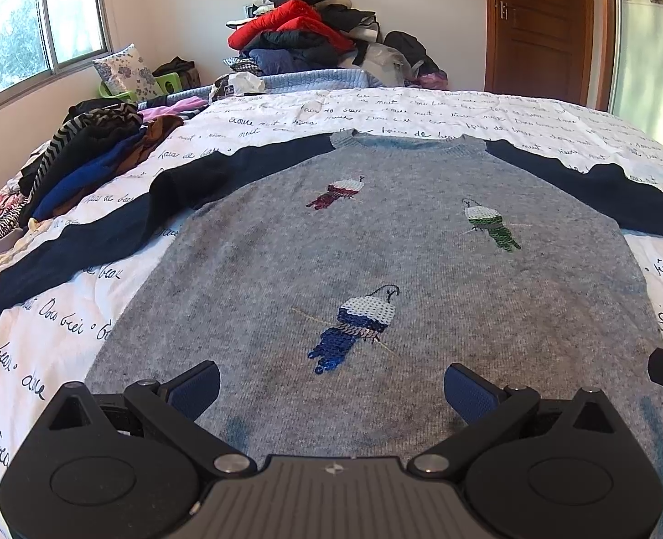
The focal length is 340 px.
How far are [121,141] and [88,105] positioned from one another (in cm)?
63.5

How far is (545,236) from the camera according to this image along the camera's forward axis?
253 millimetres

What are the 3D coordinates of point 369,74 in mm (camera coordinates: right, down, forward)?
(124, -653, 999)

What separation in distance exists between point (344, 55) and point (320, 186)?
1.871 meters

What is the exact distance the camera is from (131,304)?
230mm

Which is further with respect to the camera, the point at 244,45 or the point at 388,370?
the point at 244,45

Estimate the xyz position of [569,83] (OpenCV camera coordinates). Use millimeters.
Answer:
(1882, -1506, 1898)

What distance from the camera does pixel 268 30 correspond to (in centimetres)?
155.2

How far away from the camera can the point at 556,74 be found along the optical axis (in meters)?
1.881

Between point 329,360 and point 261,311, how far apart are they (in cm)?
6.0

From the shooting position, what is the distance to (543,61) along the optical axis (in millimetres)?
1853

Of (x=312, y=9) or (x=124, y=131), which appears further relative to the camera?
(x=312, y=9)

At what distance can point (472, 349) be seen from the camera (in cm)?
18.1

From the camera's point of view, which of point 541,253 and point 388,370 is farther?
point 541,253

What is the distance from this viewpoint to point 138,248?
0.975 feet

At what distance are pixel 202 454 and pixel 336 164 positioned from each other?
0.359 metres

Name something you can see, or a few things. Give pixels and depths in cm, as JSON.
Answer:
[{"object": "wooden door", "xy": [538, 38], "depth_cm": 174.2}, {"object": "grey knit sweater", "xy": [383, 271], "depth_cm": 24.1}]

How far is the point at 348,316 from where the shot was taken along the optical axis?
21.1cm
